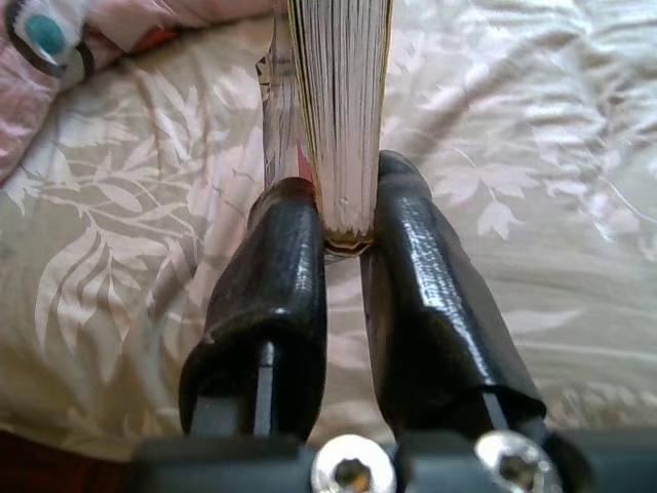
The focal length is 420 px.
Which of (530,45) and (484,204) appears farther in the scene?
(530,45)

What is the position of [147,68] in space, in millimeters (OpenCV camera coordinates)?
(-165, -163, 385)

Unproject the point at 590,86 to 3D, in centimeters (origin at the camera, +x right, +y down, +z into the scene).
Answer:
(22.8, -13.3, 34.6)

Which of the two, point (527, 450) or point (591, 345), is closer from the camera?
point (527, 450)

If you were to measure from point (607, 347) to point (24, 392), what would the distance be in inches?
14.92

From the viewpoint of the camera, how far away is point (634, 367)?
0.237 m

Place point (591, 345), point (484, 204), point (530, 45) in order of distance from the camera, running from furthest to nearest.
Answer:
point (530, 45)
point (484, 204)
point (591, 345)

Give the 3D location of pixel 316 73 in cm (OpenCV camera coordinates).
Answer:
(-0.1, -2.8, 6.7)

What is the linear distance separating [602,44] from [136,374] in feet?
1.541

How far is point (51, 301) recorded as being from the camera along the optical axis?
0.926 ft

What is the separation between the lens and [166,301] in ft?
0.907

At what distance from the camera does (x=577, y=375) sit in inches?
9.40

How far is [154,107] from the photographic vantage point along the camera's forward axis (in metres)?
0.361

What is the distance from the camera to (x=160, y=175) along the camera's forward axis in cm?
32.5

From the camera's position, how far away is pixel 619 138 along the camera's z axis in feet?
1.042

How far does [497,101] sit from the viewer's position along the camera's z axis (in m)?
0.342

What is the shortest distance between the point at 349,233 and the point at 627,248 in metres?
0.281

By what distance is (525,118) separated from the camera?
0.332 meters

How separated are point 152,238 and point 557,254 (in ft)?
0.927

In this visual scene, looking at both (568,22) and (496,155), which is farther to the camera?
(568,22)

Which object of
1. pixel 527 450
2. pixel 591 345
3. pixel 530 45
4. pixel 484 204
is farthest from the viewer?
pixel 530 45

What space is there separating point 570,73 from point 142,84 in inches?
15.00

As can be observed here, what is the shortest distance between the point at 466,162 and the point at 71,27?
1.126ft
